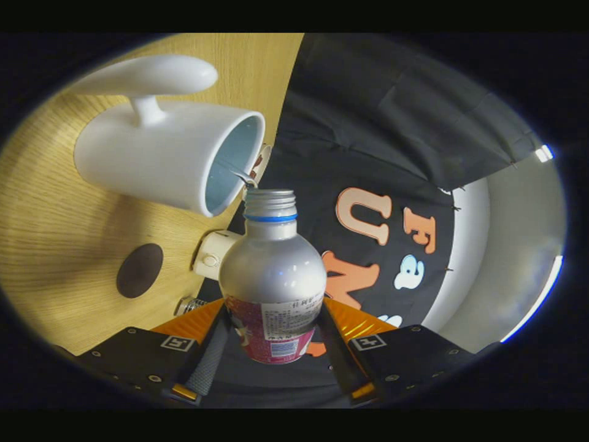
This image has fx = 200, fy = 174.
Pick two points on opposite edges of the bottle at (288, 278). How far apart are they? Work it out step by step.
Actual span ≈ 6.0 cm
Edge pixels: (221, 264), (325, 286)
Span in the image = √((325 − 221)² + (286 − 264)²) = 106 px
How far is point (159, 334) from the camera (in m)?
0.07
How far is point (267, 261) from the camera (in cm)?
9.9
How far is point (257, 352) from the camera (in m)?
0.12
